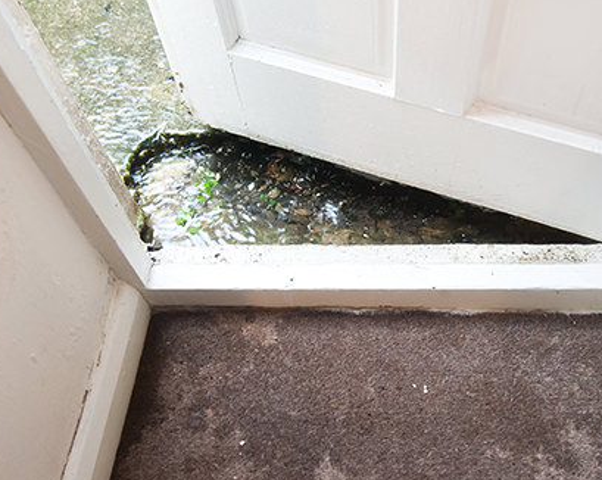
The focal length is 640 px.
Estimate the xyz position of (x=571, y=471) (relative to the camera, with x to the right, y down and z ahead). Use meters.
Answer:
(0.44, 0.38, 1.00)

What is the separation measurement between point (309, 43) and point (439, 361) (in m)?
0.61

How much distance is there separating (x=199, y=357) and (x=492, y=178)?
2.07 ft

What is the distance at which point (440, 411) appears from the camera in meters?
1.08

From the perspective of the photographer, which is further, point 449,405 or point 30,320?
point 449,405

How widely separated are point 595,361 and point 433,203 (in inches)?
17.7

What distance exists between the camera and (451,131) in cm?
110

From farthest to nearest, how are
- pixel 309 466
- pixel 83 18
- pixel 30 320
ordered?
pixel 83 18 → pixel 309 466 → pixel 30 320

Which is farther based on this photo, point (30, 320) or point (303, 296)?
point (303, 296)

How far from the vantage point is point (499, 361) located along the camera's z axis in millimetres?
1115

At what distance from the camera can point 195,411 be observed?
113 cm

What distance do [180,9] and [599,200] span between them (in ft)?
2.68

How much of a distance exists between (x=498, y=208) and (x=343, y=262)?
317 millimetres

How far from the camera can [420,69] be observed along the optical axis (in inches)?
40.8

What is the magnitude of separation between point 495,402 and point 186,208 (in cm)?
74

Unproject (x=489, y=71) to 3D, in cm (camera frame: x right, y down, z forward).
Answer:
(30, -27, 101)

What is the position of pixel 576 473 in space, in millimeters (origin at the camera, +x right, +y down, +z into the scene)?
(450, 382, 994)

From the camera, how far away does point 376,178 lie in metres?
1.37

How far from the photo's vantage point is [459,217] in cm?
131

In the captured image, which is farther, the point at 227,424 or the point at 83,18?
the point at 83,18

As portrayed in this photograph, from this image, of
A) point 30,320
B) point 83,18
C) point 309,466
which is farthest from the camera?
point 83,18

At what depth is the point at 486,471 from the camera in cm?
101

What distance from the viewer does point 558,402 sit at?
106 cm
